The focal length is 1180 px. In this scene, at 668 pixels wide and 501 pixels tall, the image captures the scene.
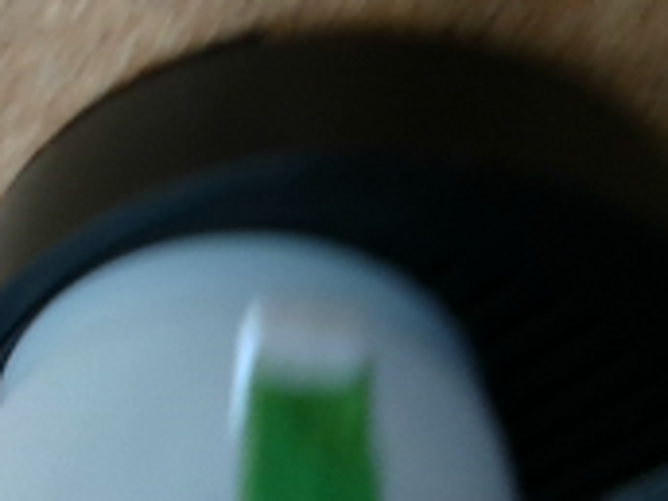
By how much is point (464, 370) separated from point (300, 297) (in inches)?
0.91

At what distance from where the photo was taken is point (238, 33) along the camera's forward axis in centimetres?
15.4

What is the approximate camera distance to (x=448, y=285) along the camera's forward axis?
5.60 inches

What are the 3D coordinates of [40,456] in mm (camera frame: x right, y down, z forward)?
(-30, 21, 121)

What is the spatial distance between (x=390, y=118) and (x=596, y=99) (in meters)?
0.035

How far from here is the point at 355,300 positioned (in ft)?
0.446

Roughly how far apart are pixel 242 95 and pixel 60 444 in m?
0.048

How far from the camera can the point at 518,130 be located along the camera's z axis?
14.0cm

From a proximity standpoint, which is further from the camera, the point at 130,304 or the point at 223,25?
the point at 223,25

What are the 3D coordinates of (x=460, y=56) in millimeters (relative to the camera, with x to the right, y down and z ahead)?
(16, -24, 151)

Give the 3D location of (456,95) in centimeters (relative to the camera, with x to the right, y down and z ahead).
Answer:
(1.5, -1.9, 14.3)

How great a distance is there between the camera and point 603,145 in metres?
0.147

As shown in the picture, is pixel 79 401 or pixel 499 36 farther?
pixel 499 36

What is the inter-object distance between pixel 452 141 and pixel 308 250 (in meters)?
0.020

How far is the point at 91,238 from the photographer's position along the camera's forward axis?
0.136 metres

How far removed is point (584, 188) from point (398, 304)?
25 mm

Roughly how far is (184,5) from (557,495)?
0.084 meters

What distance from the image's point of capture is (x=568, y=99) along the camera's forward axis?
153 millimetres

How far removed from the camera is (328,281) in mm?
136

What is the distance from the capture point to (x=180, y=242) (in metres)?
0.136
